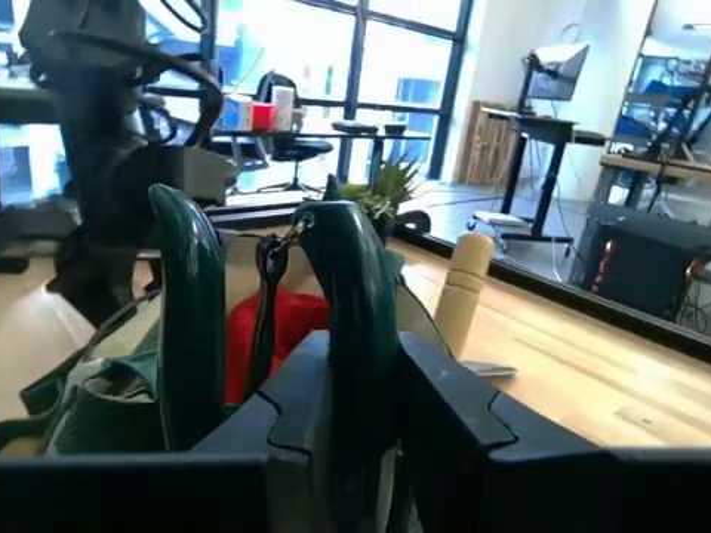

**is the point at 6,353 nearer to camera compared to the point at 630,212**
yep

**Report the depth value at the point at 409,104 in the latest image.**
The point at 409,104 in the latest image sits about 17 ft away.

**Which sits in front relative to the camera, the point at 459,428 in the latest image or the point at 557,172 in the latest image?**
the point at 459,428 in the latest image

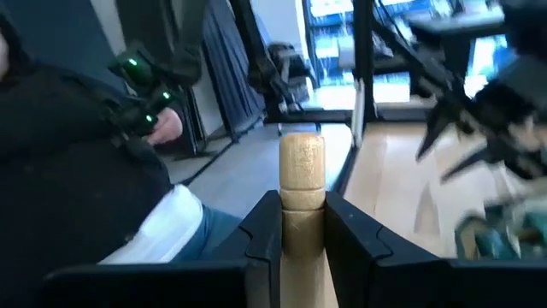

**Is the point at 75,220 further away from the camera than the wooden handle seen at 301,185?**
yep

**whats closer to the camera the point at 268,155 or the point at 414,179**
The point at 414,179 is in front.

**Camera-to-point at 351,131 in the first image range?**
Looks like 10 ft.

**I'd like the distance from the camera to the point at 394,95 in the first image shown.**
Estimated at 17 ft.

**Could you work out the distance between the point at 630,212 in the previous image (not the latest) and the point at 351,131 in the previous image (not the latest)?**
Roughly 6 ft.

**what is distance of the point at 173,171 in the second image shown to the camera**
The point at 173,171 in the second image shown sits about 8 ft away.

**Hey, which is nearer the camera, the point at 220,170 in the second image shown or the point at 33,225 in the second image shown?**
Should be the point at 33,225 in the second image shown.

